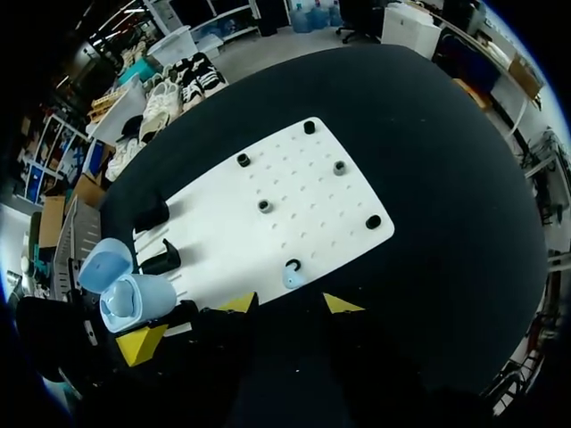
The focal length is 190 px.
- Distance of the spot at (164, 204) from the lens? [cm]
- 18.1 cm
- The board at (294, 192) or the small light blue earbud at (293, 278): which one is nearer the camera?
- the small light blue earbud
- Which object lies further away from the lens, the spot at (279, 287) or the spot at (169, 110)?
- the spot at (169, 110)
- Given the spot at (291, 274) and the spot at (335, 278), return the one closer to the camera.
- the spot at (291, 274)
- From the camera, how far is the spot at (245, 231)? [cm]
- 17.9 cm
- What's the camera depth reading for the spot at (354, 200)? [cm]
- 16.8 cm
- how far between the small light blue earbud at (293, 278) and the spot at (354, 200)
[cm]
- 9.3 cm
